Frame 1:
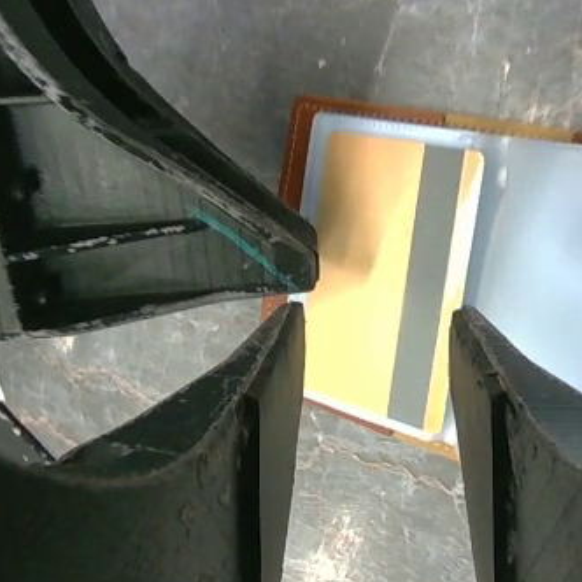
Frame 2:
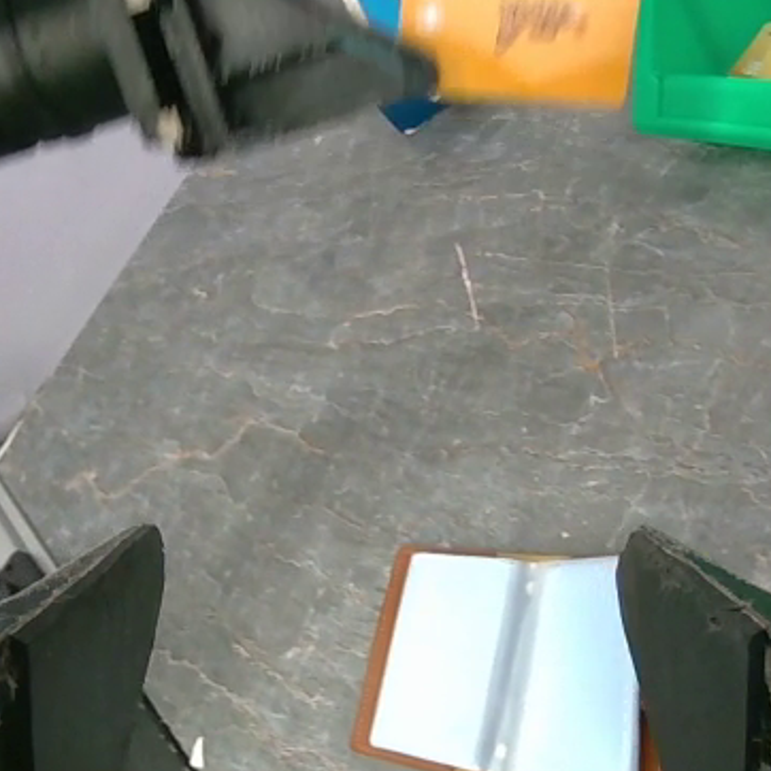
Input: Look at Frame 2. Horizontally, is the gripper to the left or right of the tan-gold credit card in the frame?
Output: left
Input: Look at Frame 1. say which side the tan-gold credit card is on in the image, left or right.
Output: right
